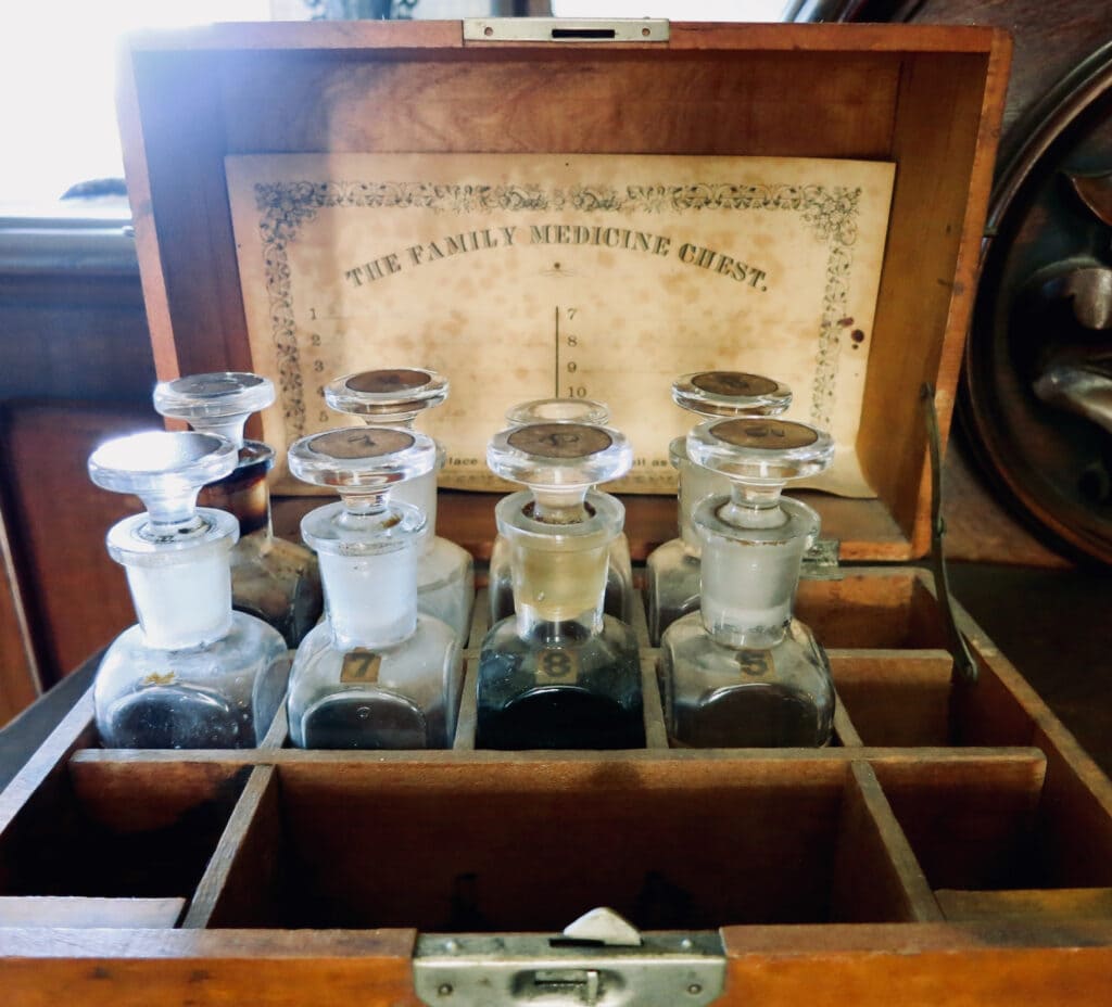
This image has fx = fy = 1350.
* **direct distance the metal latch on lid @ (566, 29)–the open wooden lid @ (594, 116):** 8.6 centimetres
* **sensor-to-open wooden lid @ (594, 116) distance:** 45.3 centimetres
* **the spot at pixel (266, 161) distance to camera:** 45.5 centimetres
